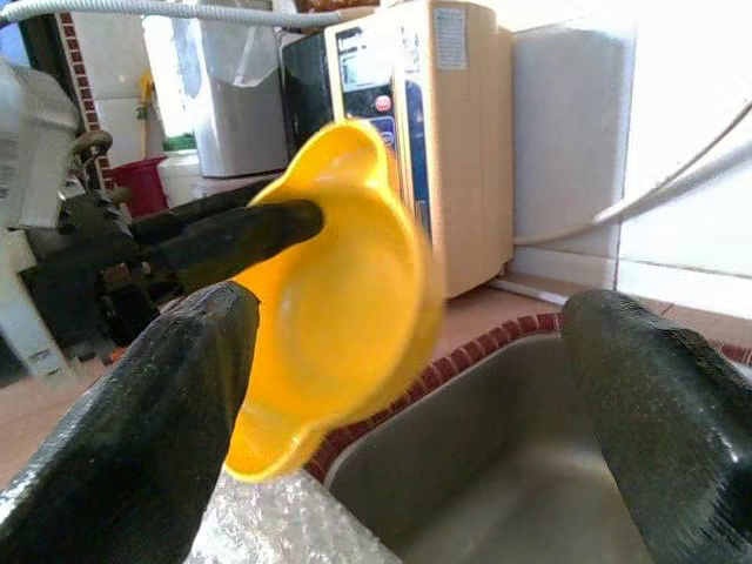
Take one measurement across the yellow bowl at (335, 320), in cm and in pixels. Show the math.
Physical size ~ 13.0 cm
Edges: (331, 429), (345, 123)
Size in pixels = sqrt((345 - 331)**2 + (429 - 123)**2) = 306 px
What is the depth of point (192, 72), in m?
0.56
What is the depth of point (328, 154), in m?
0.22
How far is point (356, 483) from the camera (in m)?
0.33
